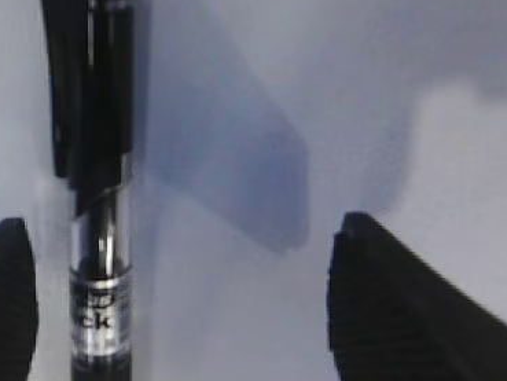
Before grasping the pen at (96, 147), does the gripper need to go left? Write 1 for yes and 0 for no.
1

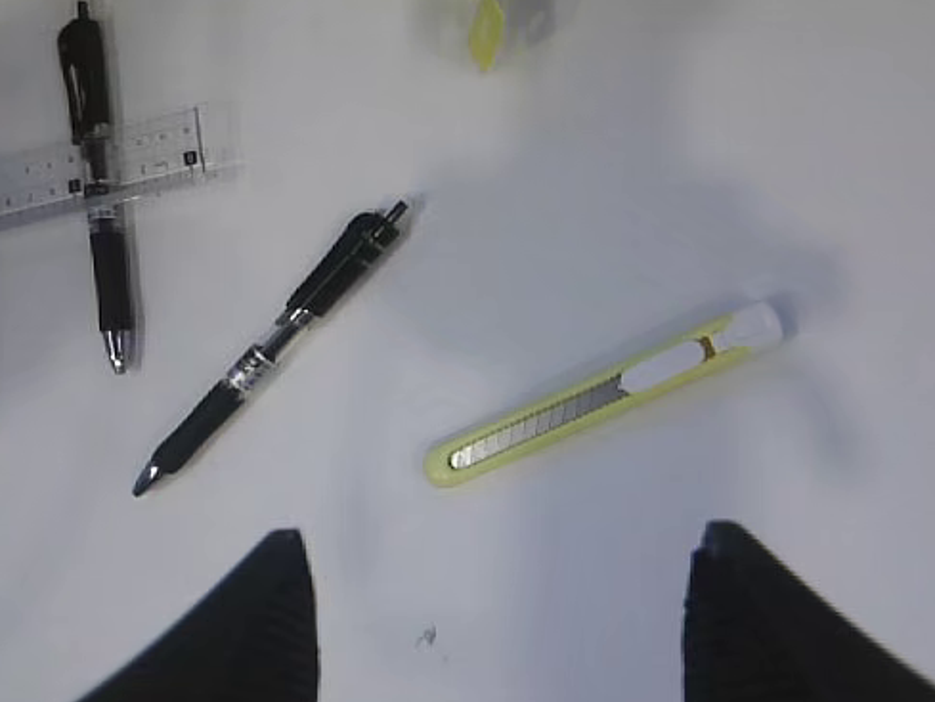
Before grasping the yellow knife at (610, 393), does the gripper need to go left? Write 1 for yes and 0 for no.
0

